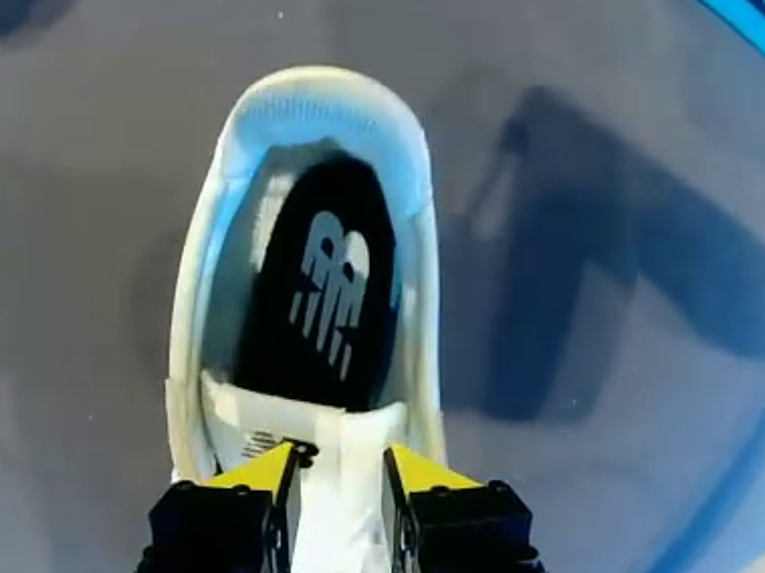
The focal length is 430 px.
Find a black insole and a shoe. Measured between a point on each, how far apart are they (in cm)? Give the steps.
Black insole: pixel (317, 339), depth ≈ 15.5 cm
Shoe: pixel (307, 287), depth ≈ 15.5 cm
Offset in the image plane ≈ 2.0 cm
Depth offset = 15.5 - 15.5 = 0.0 cm
Distance = √(offset in the image plane² + depth offset²) = √(2.0² + 0.0²) = 2.0 cm
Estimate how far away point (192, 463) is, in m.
0.106
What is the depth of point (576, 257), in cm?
21.1
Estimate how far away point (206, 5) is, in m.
0.177
